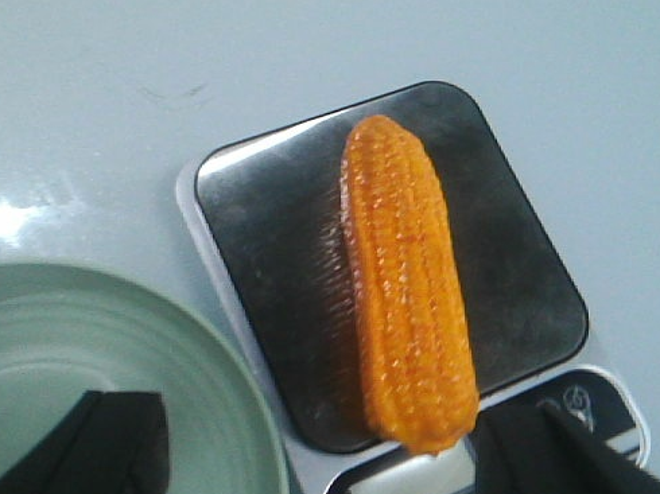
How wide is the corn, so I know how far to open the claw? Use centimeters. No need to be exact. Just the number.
4
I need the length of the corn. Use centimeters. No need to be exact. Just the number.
13
